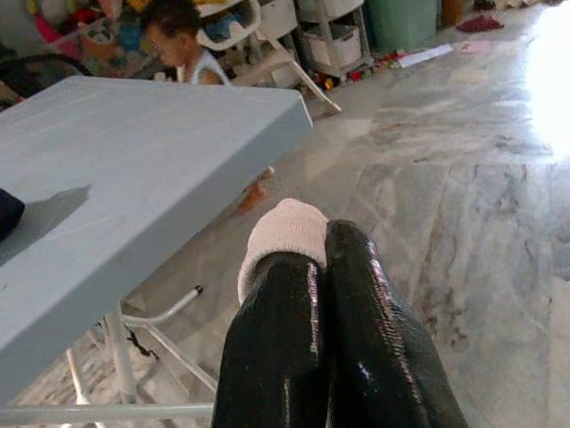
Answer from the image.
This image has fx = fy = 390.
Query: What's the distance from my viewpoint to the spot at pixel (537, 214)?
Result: 1.053 metres
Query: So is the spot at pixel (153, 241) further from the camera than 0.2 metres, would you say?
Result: yes
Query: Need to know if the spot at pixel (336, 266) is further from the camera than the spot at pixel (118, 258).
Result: no
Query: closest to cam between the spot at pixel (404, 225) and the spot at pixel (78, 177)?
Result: the spot at pixel (78, 177)
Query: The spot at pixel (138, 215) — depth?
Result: 0.368 metres
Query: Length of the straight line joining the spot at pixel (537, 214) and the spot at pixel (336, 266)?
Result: 1.201 metres
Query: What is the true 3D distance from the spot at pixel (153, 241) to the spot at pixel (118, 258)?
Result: 0.034 metres
